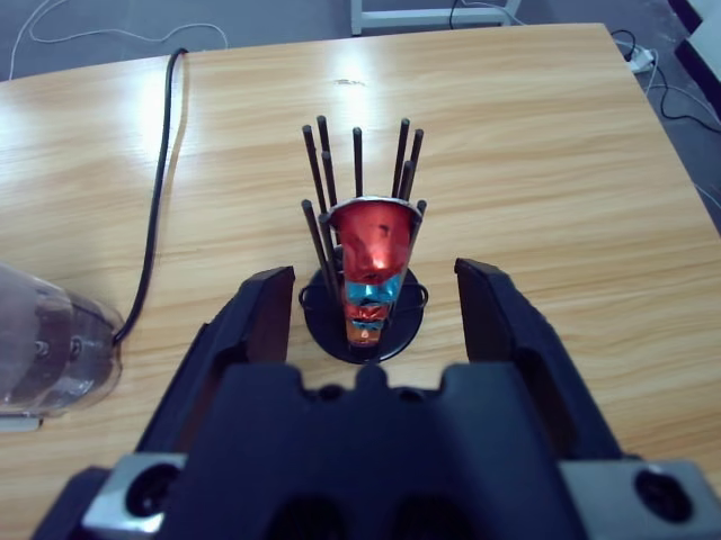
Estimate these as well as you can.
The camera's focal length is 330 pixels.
> Does the surface at 10,359 appear closer to the camera than the surface at 381,24 in this picture?
Yes
> Does the surface at 100,114 appear closer to the camera than the surface at 588,27 in this picture?
Yes
> Does the surface at 658,352 appear closer to the camera than the surface at 632,134 in this picture?
Yes
> I want to know how far the surface at 177,194 is from the camera. Measure in mm. Number only.
348
